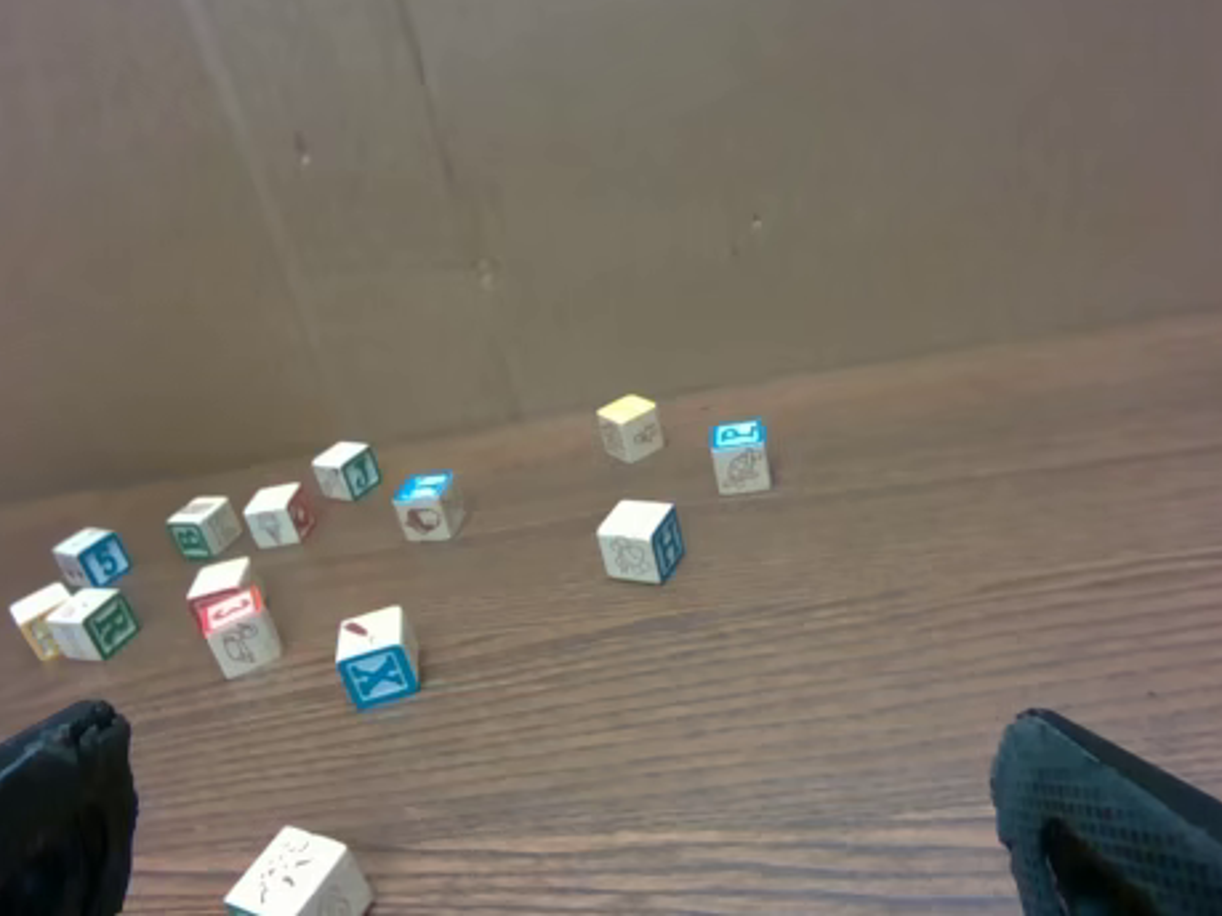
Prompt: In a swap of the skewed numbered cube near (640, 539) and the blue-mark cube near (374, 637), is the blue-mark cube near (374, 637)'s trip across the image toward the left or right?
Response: Right

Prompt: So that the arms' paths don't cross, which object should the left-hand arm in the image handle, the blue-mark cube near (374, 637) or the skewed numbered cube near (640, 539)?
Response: The blue-mark cube

